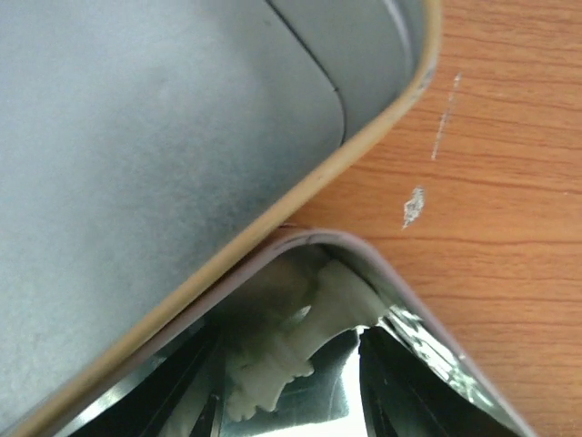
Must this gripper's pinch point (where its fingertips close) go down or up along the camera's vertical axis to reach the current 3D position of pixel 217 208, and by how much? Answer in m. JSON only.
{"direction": "up", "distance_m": 0.038}

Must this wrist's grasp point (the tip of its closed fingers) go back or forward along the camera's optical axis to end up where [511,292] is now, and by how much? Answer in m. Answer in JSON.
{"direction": "forward", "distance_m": 0.019}

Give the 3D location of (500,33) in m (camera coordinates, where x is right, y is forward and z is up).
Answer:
(0.070, 0.116, 0.061)

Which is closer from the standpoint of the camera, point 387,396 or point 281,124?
point 387,396

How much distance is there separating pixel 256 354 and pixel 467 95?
104 millimetres

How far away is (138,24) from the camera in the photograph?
4.02 inches

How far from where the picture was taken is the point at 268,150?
0.10m

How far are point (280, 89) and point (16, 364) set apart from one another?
0.349 ft

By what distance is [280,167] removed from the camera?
10.6 centimetres

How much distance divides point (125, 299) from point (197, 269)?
0.84 inches

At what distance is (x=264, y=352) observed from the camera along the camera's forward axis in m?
0.10

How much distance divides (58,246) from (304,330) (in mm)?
72

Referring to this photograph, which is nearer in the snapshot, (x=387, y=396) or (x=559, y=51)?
(x=387, y=396)

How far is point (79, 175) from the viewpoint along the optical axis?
0.325 ft

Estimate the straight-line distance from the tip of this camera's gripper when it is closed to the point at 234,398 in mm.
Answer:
22

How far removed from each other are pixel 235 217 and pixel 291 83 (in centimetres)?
4.3

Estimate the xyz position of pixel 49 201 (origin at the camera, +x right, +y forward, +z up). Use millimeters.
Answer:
(-66, 98, 5)

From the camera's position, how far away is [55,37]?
0.326 feet

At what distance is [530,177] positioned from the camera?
0.12 m

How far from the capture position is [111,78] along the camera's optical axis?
101mm

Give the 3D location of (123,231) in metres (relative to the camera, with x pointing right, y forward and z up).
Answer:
(-0.046, 0.100, -0.003)

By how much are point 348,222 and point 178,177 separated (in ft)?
0.17

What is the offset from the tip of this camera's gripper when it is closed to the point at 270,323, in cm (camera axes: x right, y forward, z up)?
(-0.6, 0.7, 0.5)

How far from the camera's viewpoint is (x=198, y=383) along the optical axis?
77 millimetres
